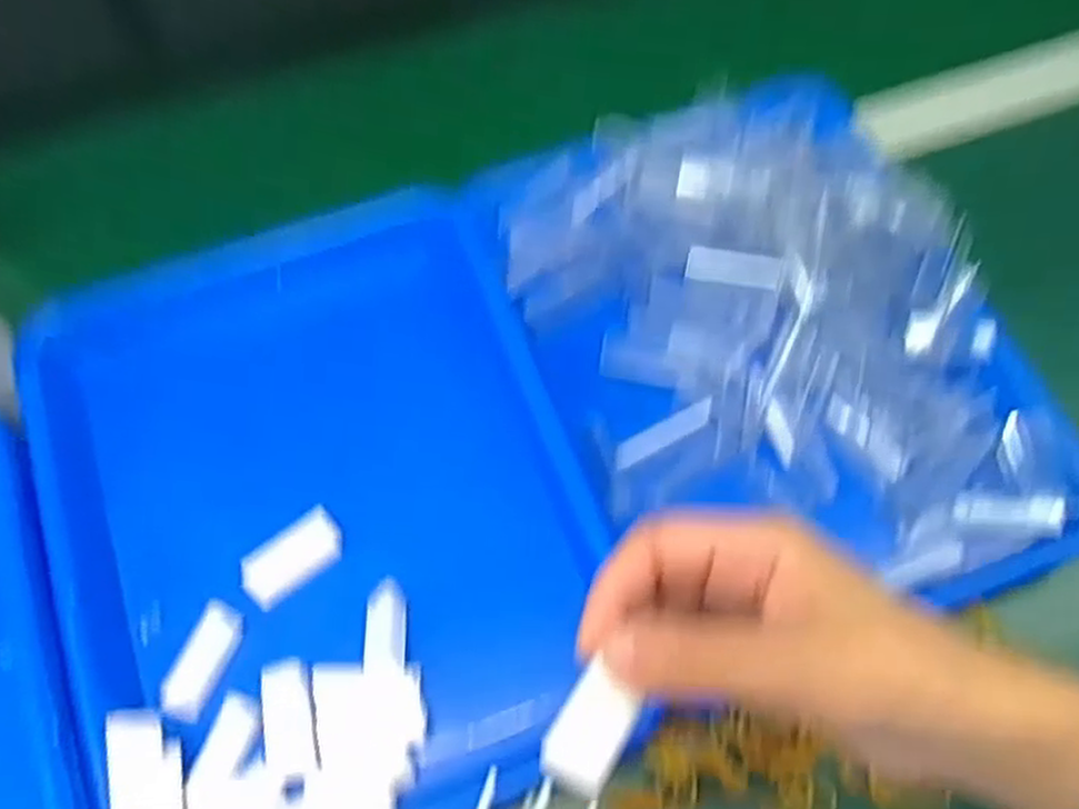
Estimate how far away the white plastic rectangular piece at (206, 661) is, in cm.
39.7
